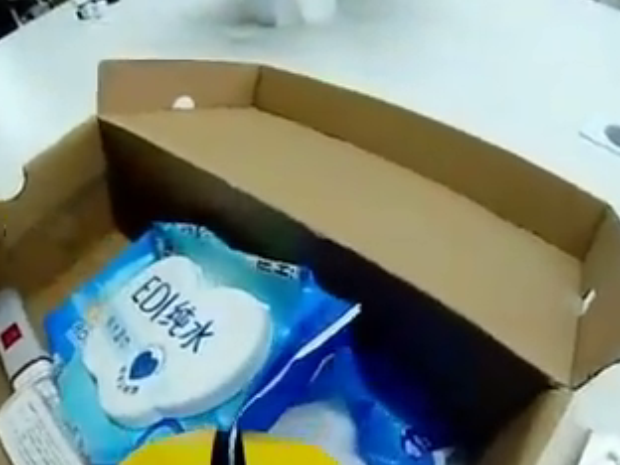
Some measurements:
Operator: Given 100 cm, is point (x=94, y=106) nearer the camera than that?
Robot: Yes.
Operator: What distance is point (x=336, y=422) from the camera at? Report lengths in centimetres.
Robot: 13.5 cm.
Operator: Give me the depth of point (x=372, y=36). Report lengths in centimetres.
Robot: 49.2 cm.
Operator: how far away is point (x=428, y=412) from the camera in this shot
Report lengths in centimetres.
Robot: 14.7 cm.
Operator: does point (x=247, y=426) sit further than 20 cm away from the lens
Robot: No.
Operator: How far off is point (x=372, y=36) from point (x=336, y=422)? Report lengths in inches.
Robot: 18.9 in.
